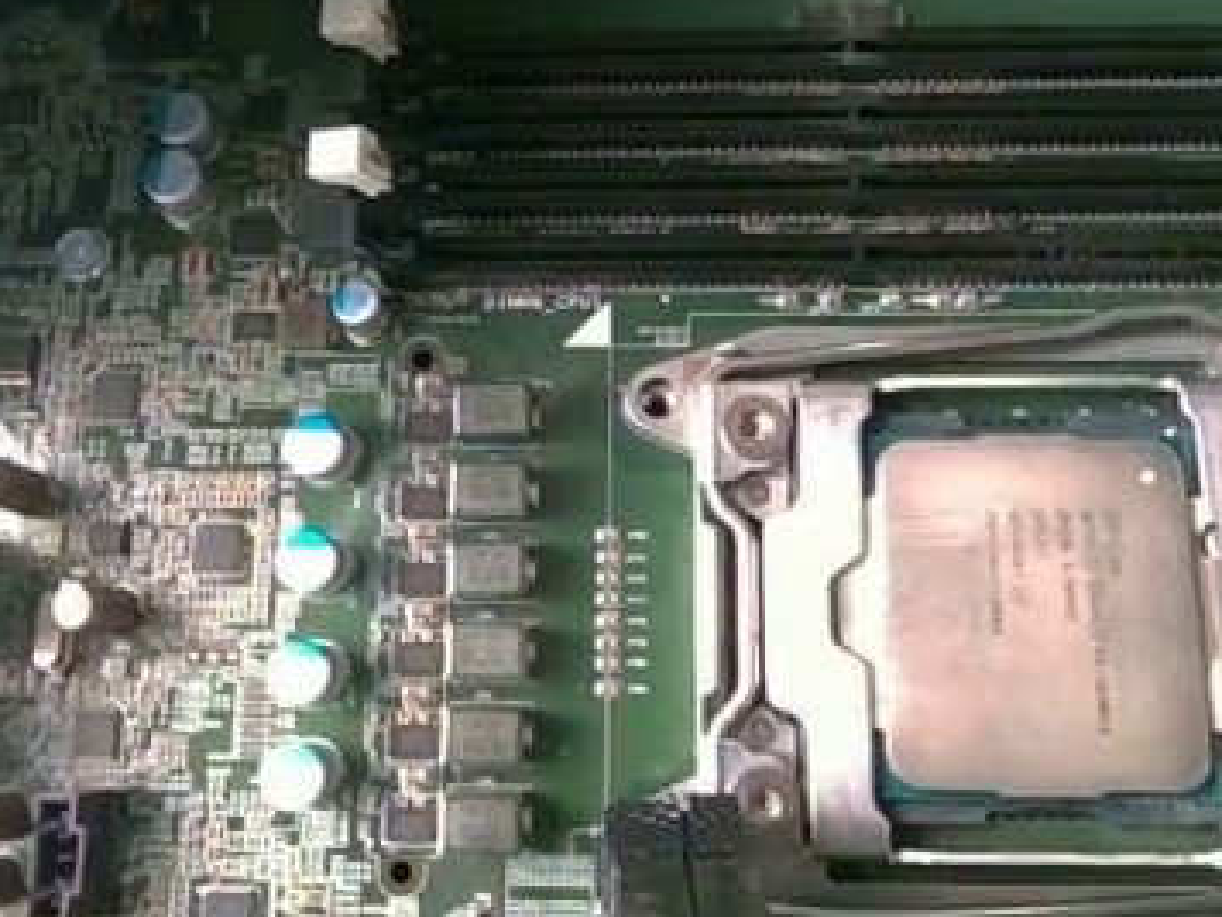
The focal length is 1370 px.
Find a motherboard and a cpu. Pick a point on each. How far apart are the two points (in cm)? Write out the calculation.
Motherboard: at (530, 523), depth ≈ 18.0 cm
Cpu: at (1038, 613), depth ≈ 16.6 cm
Offset in the image plane ≈ 6.3 cm
Depth offset = 18.0 - 16.6 = 1.4 cm
Straight-line distance = √(offset in the image plane² + depth offset²) = √(6.3² + 1.4²) = 6.5 cm
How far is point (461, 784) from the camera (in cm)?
17.0
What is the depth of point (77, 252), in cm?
19.2
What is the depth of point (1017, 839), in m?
0.164
